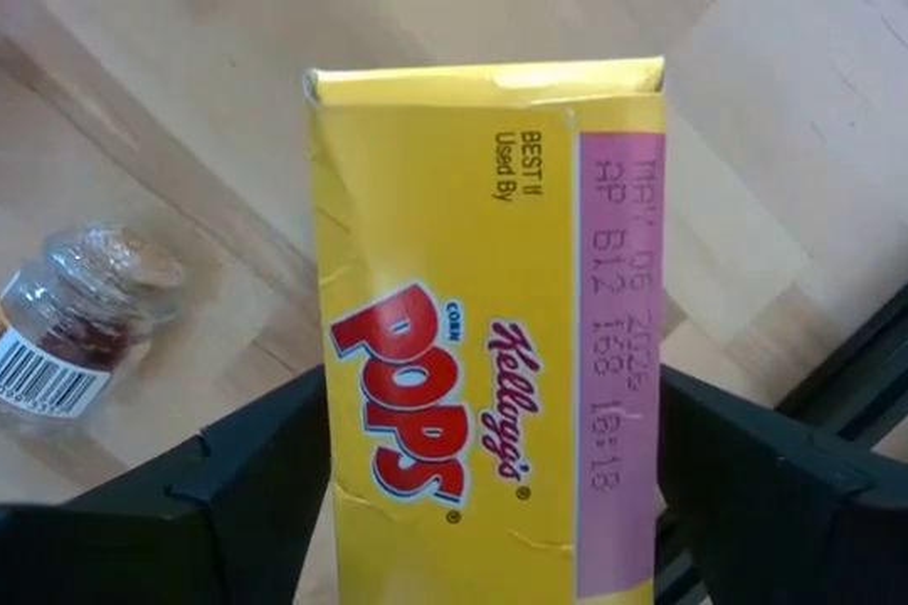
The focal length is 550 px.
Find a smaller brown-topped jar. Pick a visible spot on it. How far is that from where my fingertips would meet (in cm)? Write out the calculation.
Where the fingertips would meet: pixel (500, 391), depth ~ 10.9 cm
Smaller brown-topped jar: pixel (59, 338), depth ~ 14.8 cm
Ahead = object depth - fingertip depth = 14.8 - 10.9 = 3.9 cm
Right of the fingertips ~ -11.7 cm
Down from the fingertips ~ -0.7 cm
Straight-line distance = sqrt(ahead**2 + right**2 + down**2) = sqrt(3.9**2 + (-11.7)**2 + (-0.7)**2) = 12.4 cm
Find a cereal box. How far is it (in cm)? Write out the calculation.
Location: (490, 162)
Edge pixels: (325, 342), (657, 330)
Size in the image = sqrt((657 - 325)**2 + (342 - 330)**2) = 332 px
True size ~ 4.0 cm
Depth = focal length * true size / size in the image = 550 * 4.0 / 332 = 6.6 cm
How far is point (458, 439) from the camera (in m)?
0.07
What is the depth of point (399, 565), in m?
0.07
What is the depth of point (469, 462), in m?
0.07
